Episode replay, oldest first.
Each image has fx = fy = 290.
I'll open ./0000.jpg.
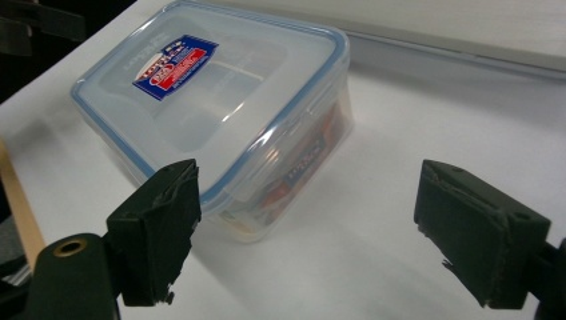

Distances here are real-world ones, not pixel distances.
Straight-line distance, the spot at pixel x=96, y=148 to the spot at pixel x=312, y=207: 25.0 cm.
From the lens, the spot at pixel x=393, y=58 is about 22.0 cm away.
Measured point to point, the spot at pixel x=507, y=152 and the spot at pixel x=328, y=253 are 11.5 cm apart.
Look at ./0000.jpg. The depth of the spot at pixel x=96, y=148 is 30.4 cm.
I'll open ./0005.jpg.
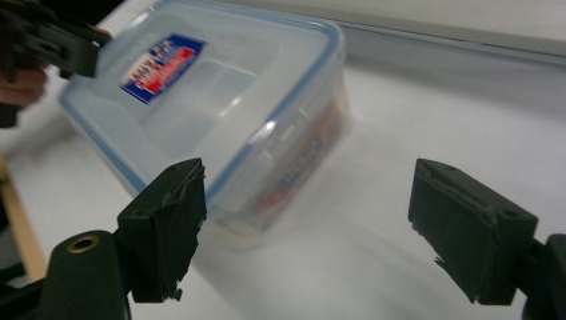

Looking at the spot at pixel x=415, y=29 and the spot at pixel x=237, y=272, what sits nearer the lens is the spot at pixel x=237, y=272.
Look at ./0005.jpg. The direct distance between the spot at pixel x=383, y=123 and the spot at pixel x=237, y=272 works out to 13.0 cm.
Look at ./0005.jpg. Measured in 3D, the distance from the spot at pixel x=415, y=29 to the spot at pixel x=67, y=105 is 25.0 cm.
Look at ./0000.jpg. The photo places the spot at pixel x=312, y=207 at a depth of 18.6 cm.
